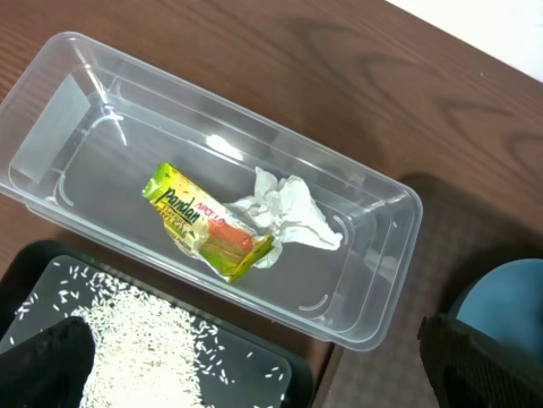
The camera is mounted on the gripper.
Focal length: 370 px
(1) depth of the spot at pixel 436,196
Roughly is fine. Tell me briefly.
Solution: Looks like 0.42 m.
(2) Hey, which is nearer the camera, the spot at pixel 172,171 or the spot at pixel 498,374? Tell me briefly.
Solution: The spot at pixel 498,374, by the look of it.
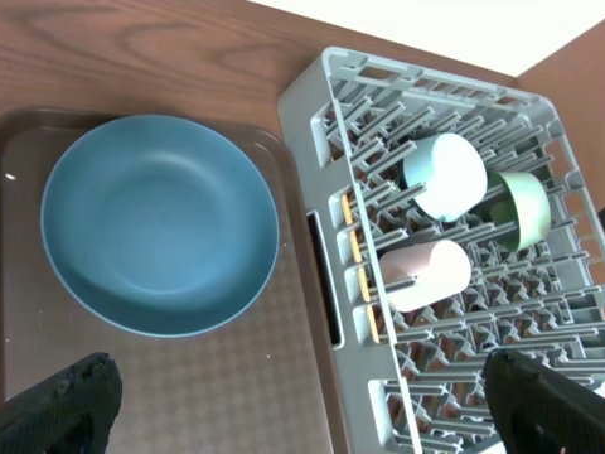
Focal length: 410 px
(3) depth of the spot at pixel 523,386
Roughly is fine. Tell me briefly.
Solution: Looks like 0.08 m.
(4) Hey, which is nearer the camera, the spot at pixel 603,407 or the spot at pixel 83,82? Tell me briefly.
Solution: The spot at pixel 603,407, by the look of it.
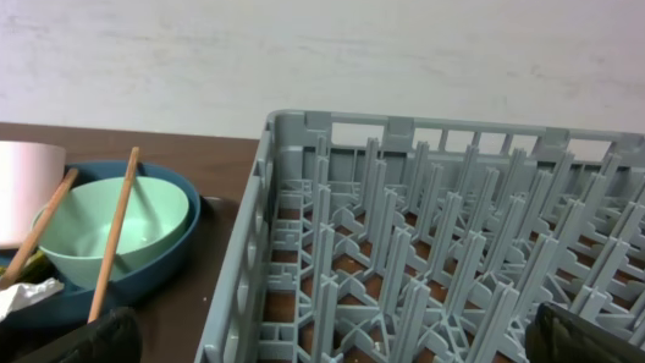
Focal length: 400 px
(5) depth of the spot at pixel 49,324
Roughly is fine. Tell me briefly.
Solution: Looks like 0.27 m.
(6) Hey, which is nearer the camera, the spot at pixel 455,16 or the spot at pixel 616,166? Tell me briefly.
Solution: The spot at pixel 616,166, by the look of it.
